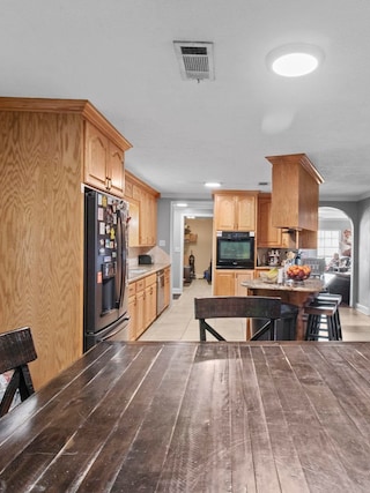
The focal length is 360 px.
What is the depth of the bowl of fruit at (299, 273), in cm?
386.7
